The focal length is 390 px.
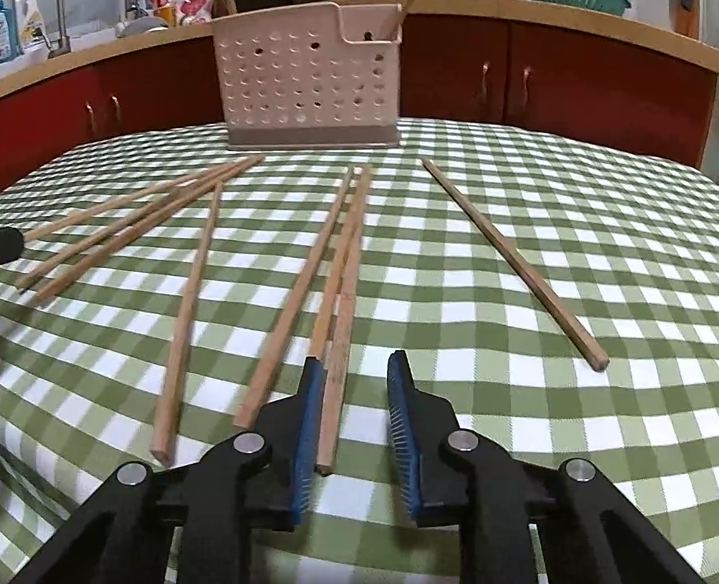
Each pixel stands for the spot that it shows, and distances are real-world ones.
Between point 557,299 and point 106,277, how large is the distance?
248mm

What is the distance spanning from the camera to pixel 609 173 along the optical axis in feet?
1.047

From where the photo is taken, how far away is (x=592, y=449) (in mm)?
110

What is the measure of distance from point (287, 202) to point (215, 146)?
0.673 ft

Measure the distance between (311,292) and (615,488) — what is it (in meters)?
0.152

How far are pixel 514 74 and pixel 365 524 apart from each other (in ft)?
2.227

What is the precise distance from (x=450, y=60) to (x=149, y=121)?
0.677m

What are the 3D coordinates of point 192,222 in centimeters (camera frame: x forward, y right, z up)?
(25.1, -11.7, 4.8)

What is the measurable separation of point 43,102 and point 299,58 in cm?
62.6

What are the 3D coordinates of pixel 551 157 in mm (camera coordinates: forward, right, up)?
(347, 199, 136)

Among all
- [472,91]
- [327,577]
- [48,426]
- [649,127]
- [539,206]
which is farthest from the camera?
[472,91]

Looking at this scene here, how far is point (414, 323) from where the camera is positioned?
0.539 ft

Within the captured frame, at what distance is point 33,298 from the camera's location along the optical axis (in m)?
0.187

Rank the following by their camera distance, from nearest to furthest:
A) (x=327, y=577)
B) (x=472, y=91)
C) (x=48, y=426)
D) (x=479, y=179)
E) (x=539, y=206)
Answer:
1. (x=327, y=577)
2. (x=48, y=426)
3. (x=539, y=206)
4. (x=479, y=179)
5. (x=472, y=91)

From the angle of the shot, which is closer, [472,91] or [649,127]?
[649,127]

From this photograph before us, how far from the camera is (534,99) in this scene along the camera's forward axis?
55.5cm

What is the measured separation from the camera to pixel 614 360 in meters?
0.140

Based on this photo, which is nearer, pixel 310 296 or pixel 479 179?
pixel 310 296

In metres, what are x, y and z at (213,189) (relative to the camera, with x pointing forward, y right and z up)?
(0.294, -0.120, 0.083)

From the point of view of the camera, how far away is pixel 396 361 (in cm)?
11.7

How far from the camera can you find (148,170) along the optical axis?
0.358 metres

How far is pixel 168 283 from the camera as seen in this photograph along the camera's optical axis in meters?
0.192

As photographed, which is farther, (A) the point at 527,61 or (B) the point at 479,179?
(A) the point at 527,61
